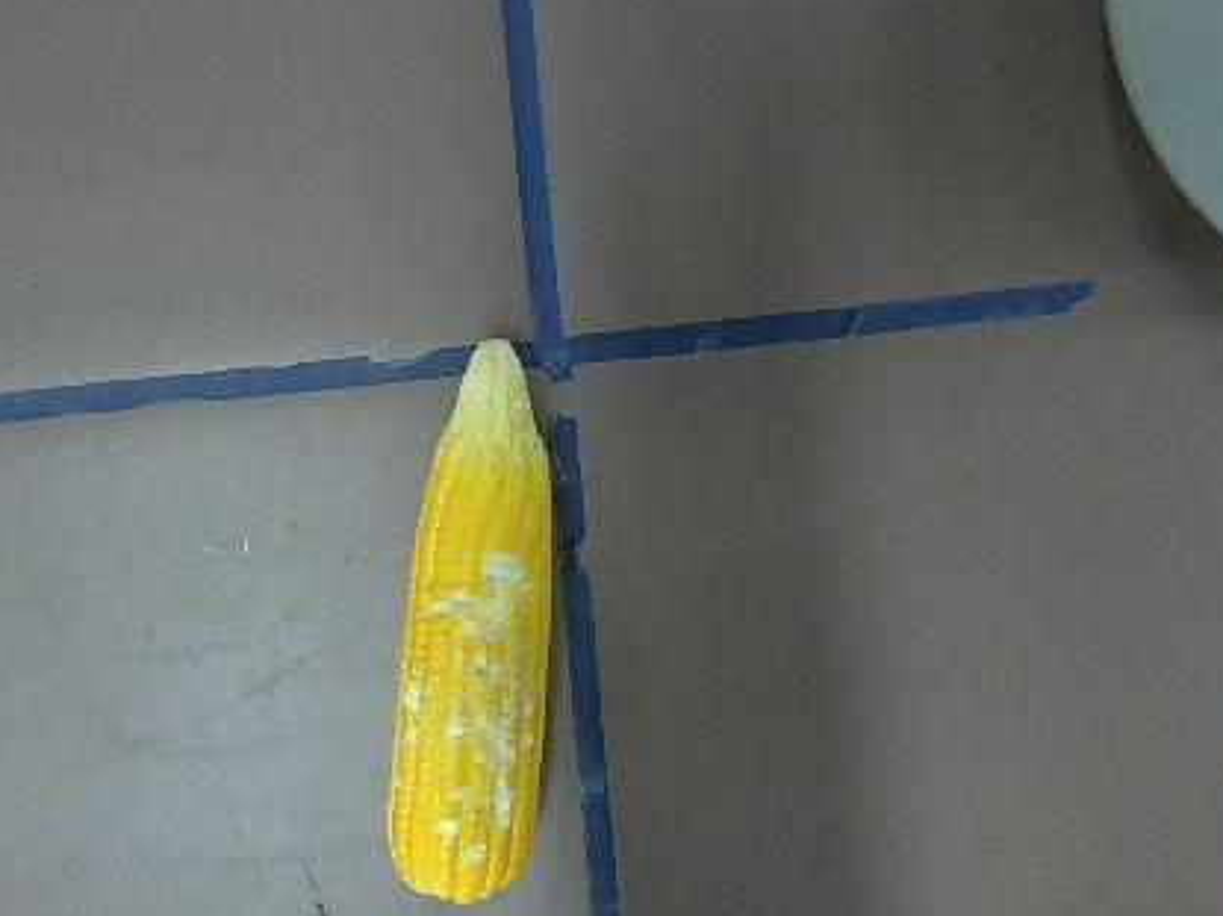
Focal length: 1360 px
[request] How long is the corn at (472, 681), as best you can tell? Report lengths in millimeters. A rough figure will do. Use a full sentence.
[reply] The length of the corn at (472, 681) is about 186 millimetres.
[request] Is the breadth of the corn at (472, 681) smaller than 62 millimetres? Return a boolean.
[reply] true
